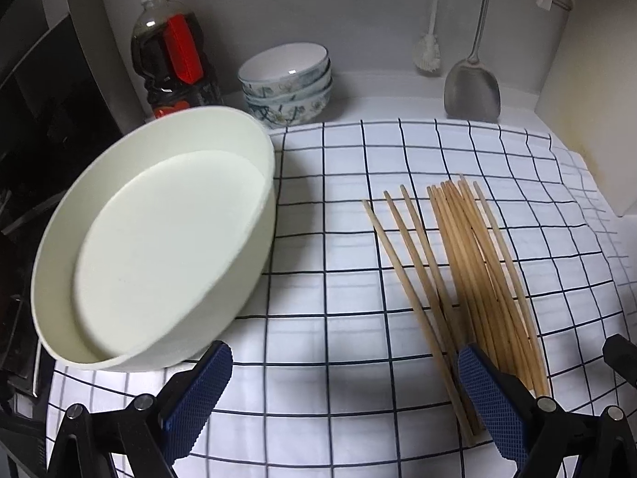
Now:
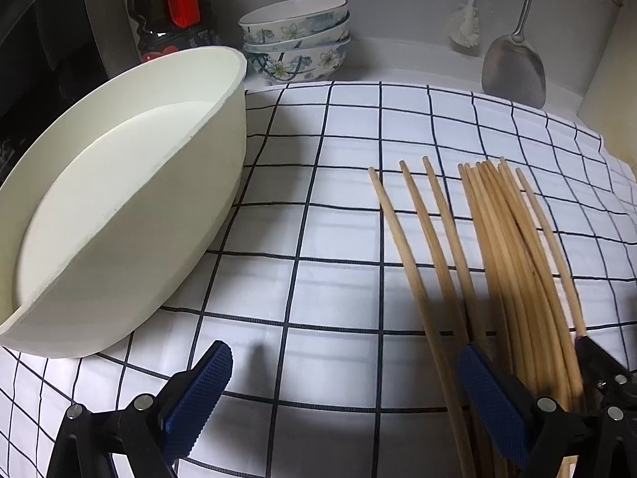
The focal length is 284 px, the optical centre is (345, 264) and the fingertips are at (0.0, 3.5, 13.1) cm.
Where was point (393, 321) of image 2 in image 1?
[392, 304]
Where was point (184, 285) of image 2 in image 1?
[250, 299]
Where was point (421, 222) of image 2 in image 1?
[403, 237]
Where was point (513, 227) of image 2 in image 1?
[469, 230]
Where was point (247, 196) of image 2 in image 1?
[278, 230]
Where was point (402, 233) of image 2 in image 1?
[391, 246]
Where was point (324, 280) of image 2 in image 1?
[344, 284]
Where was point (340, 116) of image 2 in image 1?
[334, 157]
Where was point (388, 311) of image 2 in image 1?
[388, 298]
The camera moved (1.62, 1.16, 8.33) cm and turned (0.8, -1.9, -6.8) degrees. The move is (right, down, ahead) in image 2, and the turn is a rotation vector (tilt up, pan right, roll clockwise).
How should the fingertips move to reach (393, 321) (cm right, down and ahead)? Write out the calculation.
Same point in image 1: (392, 304)
Lens distortion: small
With the camera's turn undone = (392, 304) rotated by (-0.8, 1.9, 6.8) degrees = (396, 314)
Shift in y = 314 − 321 = -7 px, too small to triangulate
Estimated depth ≈ 14.0 cm
Right of the camera = (x − centre x) × depth ÷ focal length = (393 − 345) × 14.0 ÷ 284 = 2.4 cm
Down from the camera = (y − centre y) × depth ÷ focal length = (321 − 264) × 14.0 ÷ 284 = 2.8 cm
Offset = (right, down, depth) − fingertips = (2.4, 2.8, 14.0) − (0.0, 3.5, 13.1) = (2.4, -0.7, 0.9) cm
Would the fingertips close on that exact spot? maybe
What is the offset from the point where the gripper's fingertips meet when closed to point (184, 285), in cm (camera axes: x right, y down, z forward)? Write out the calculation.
Same point in image 1: (250, 299)
Lens distortion: too large to triangulate
Estimated depth ≈ 14.6 cm
Right of the camera ≈ -9.5 cm
Down from the camera ≈ 1.2 cm
Offset = (right, down, depth) − fingertips = (-9.5, 1.2, 14.6) − (0.0, 3.5, 13.1) = (-9.5, -2.3, 1.5) cm
Would the fingertips close on that exact spot? no
